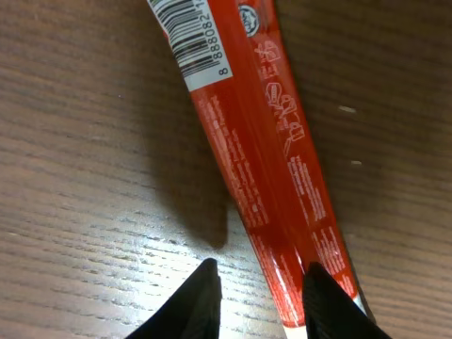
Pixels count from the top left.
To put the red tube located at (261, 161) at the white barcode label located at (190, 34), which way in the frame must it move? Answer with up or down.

Up

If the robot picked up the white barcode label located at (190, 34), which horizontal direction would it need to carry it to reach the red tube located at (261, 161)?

Right

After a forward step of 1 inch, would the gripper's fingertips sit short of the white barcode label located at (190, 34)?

No

